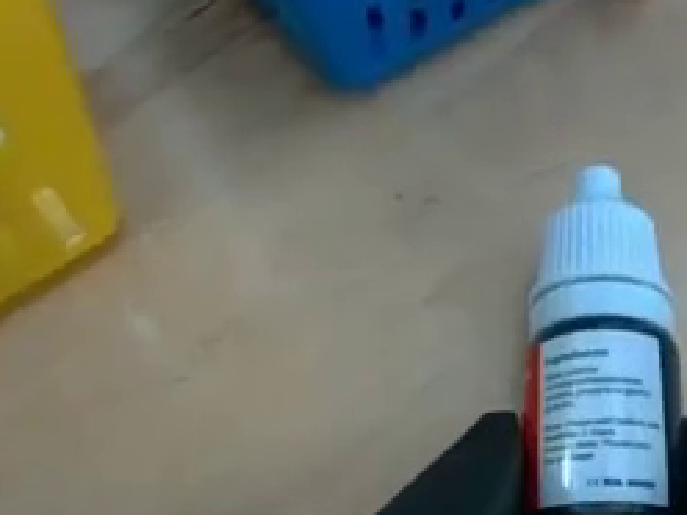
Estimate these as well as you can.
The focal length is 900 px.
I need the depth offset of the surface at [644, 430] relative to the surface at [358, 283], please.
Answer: -3 centimetres.
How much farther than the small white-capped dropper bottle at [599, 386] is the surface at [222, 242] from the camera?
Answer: 4 centimetres.
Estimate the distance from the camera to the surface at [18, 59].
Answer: 10 centimetres.
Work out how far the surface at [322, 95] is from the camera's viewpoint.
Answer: 14 centimetres.
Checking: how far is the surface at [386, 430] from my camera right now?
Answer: 11 centimetres.
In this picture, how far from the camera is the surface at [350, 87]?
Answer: 14 centimetres.
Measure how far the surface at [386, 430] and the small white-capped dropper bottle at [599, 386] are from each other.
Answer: 3 centimetres.
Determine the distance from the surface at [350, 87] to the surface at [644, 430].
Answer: 7 centimetres.
